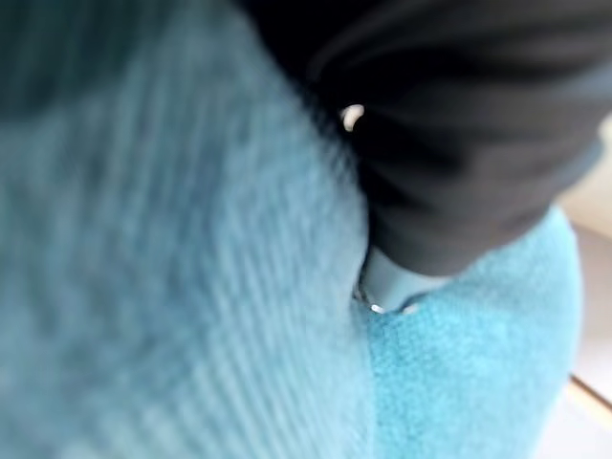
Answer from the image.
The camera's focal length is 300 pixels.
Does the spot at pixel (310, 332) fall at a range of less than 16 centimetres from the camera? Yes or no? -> Yes
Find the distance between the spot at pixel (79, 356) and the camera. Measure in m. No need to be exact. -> 0.06 metres
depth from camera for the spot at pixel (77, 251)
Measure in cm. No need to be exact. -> 6 centimetres
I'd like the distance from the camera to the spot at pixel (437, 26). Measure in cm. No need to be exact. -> 4 centimetres
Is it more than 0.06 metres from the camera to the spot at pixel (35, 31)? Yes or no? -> No
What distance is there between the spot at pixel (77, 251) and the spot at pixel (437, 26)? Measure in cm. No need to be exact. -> 8 centimetres
